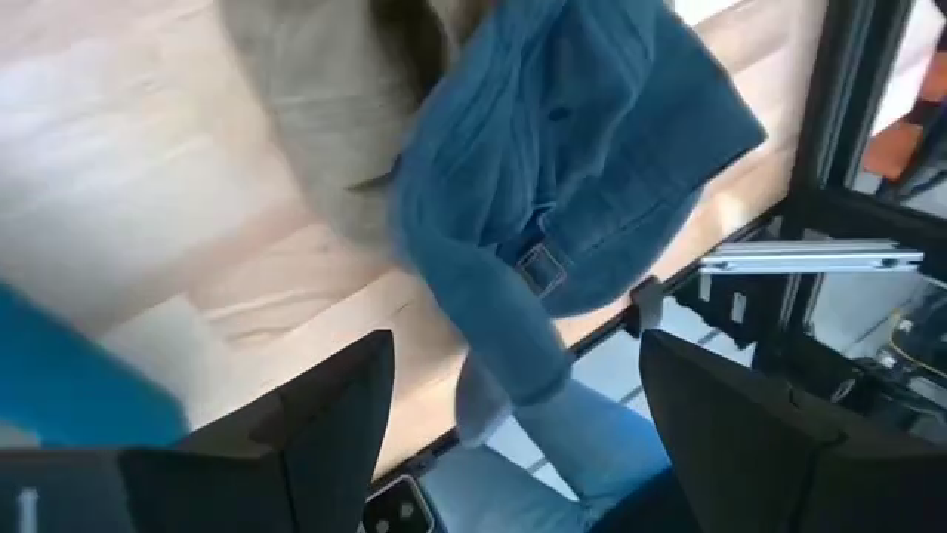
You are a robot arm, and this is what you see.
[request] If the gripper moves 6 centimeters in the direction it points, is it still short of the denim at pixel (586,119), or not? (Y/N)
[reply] Y.
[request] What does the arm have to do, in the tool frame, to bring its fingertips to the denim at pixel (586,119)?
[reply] 3.7 centimeters right / 4.6 centimeters up / 12.0 centimeters forward.
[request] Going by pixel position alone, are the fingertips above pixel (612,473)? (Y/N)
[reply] Y.
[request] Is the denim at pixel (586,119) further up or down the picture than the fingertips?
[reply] Up.
